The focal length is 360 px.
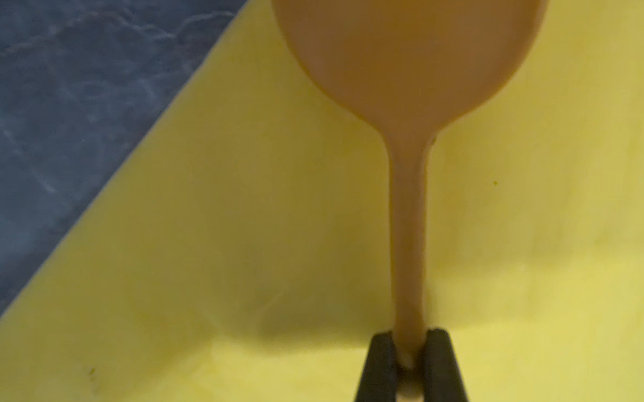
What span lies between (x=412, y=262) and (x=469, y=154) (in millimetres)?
27

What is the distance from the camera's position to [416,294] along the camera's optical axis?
0.08m

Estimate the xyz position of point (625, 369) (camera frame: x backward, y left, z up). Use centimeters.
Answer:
(-10.1, -9.2, -4.9)

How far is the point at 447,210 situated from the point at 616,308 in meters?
0.06

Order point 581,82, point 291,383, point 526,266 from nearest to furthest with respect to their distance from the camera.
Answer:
point 581,82, point 526,266, point 291,383

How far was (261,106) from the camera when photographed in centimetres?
8.2

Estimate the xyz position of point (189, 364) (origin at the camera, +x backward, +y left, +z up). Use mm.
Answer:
(-112, 33, -39)

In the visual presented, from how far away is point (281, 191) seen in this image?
90mm

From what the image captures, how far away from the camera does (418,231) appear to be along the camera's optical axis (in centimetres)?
7.8

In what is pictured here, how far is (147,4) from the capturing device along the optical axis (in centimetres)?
7.8

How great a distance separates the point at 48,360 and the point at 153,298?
25mm

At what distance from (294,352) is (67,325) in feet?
0.17

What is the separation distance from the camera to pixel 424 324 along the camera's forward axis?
8.9 cm

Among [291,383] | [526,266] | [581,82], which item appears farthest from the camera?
[291,383]

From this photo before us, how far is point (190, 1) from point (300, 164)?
0.125ft

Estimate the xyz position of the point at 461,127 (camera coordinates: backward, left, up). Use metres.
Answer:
(-0.077, -0.032, 0.015)

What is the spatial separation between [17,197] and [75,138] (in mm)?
21

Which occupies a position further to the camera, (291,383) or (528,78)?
(291,383)

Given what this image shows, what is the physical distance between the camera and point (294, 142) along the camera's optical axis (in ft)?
0.28

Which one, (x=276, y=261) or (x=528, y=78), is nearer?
(x=528, y=78)

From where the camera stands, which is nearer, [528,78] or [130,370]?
[528,78]

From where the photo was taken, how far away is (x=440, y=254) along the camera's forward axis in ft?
0.30

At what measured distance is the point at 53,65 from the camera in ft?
0.28
